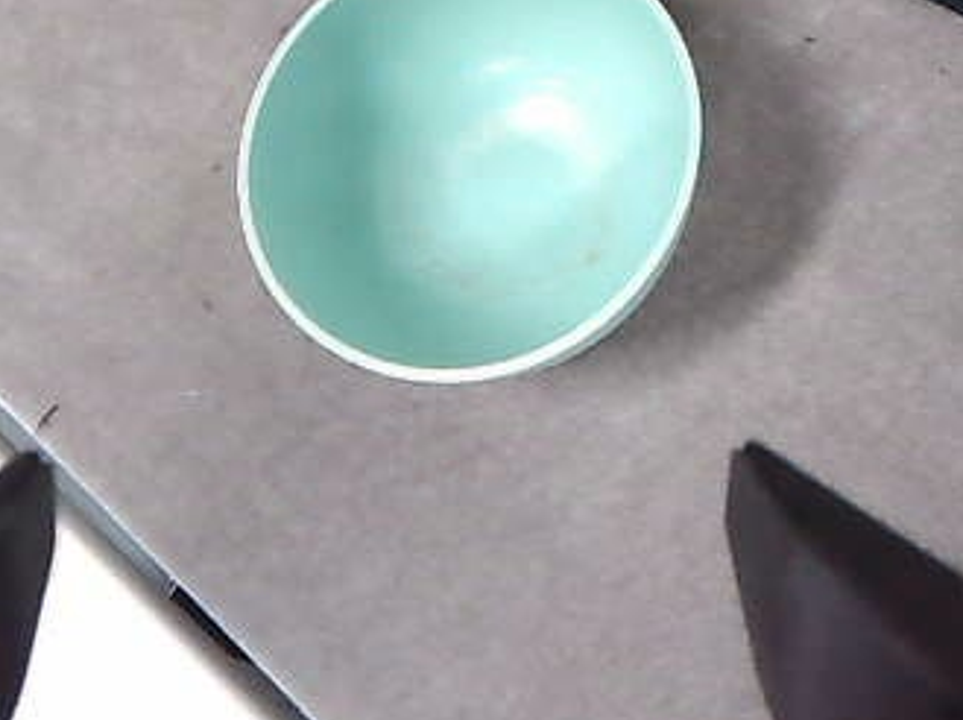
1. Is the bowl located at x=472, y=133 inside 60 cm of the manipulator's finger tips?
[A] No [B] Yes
B
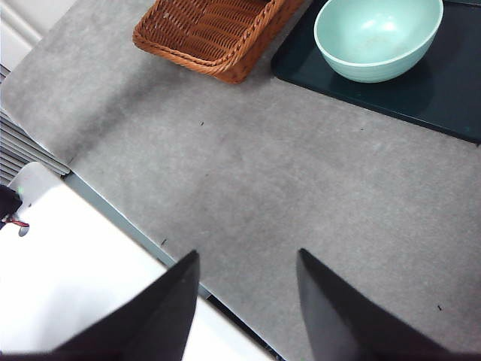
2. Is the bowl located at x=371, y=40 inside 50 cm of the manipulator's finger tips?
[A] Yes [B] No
A
